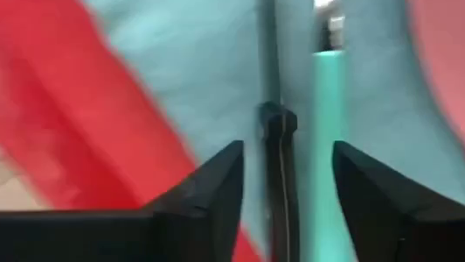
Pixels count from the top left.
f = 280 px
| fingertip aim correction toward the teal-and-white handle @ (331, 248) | Right by 2.2 cm, then down by 6.0 cm. |
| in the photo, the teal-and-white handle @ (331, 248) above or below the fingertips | Below. |
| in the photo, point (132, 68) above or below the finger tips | Above. |
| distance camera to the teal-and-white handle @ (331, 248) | 14.1 cm. |
